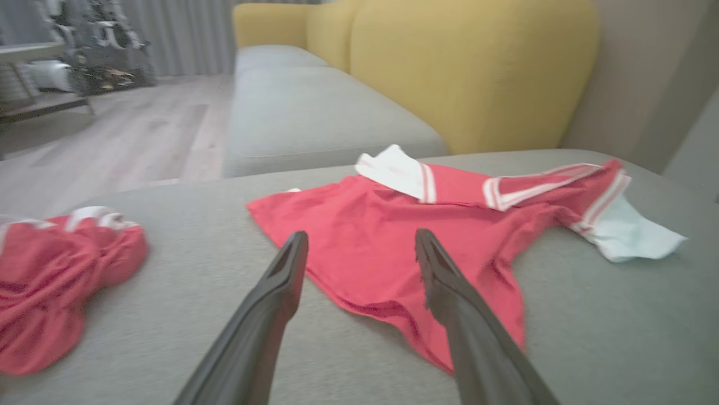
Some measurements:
Input: How far does the camera sit from pixel column 560, row 103?
Output: about 27 inches
Input: Length of the straight line joining pixel column 173, row 369 and pixel column 436, row 54?
Output: about 36 inches
Input: Is pixel column 392, row 226 nearer the camera than pixel column 173, row 369, or is it the reverse?
Output: pixel column 173, row 369
Input: For this image, is the camera closer to pixel column 333, row 341 or not, when compared with pixel column 72, row 152? Yes or no?
Output: yes
Input: How far away does pixel column 336, row 116 sit from the point where this was shot?
Output: about 29 inches
Input: What's the spatial distance between pixel column 392, row 226 and pixel column 333, row 341?
Output: about 6 inches
Input: Where along the depth axis is pixel column 436, row 54, counting from the camera?
Output: about 31 inches
